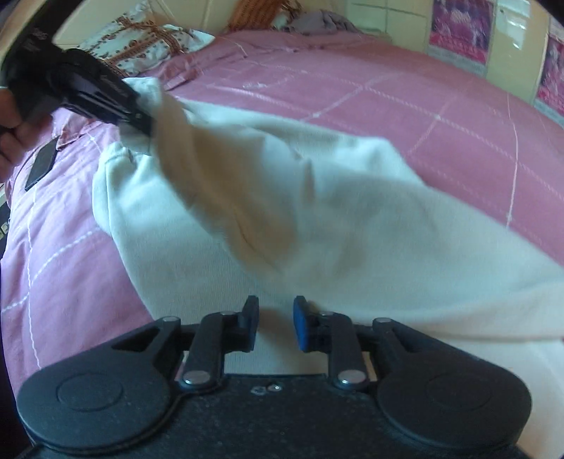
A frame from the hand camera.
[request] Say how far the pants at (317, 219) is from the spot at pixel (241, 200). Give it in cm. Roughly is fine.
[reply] 5
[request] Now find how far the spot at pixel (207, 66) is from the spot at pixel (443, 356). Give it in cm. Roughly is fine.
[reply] 78
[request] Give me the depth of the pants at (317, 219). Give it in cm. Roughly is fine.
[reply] 18
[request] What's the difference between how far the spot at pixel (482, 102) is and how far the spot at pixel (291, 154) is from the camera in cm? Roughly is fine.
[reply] 23
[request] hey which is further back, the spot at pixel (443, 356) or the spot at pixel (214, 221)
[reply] spot at pixel (214, 221)
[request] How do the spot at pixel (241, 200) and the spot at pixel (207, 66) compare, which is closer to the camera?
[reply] spot at pixel (241, 200)
